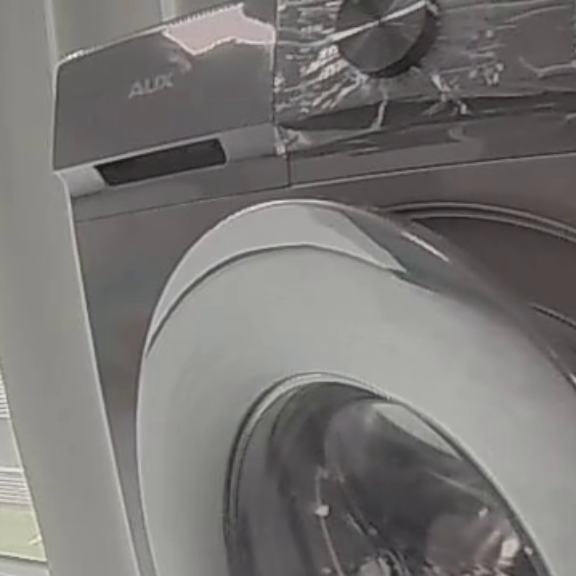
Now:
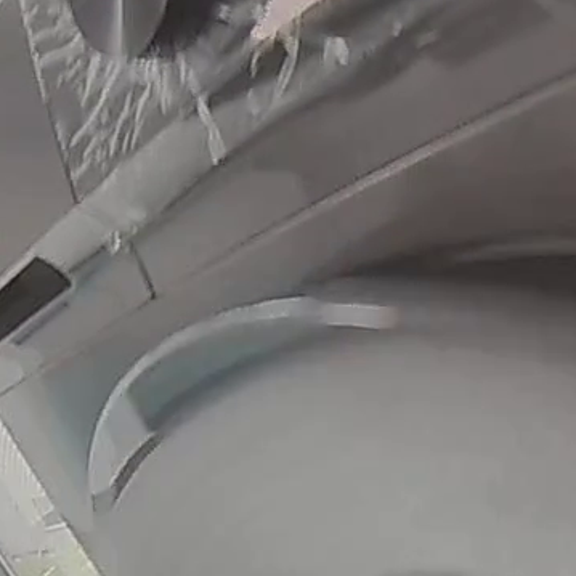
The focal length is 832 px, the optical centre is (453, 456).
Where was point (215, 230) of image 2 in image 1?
[352, 163]
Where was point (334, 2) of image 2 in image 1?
[474, 93]
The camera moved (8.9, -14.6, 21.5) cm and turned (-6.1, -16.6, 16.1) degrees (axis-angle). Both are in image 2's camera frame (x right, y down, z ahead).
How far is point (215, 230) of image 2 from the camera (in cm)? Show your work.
Match in image 1: (352, 163)
Lens distortion: too large to triangulate
Depth ~ 23.0 cm
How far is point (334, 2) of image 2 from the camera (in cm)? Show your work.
Match in image 1: (474, 93)
Lens distortion: too large to triangulate
Depth ~ 16.3 cm
